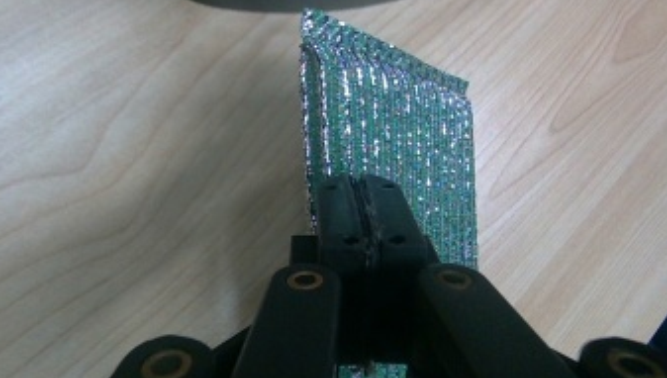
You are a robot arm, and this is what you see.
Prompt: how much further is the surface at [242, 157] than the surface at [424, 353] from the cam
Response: Around 0.086 m

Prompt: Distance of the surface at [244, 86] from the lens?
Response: Around 0.162 m

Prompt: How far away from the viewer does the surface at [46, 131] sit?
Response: Around 0.138 m

